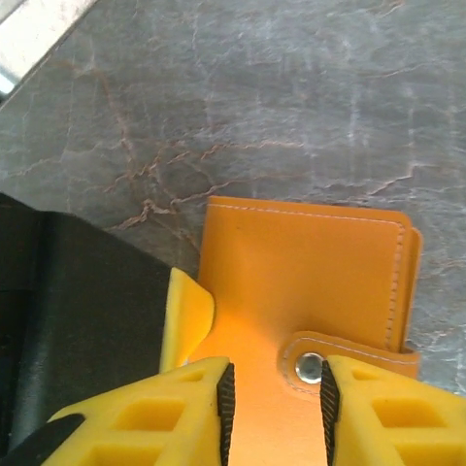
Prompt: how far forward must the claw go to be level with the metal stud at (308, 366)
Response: roughly 2.4 centimeters

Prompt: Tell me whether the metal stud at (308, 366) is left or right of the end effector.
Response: right

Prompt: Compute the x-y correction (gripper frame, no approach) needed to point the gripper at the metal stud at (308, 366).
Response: 1.0 centimeters to the right, 2.3 centimeters down

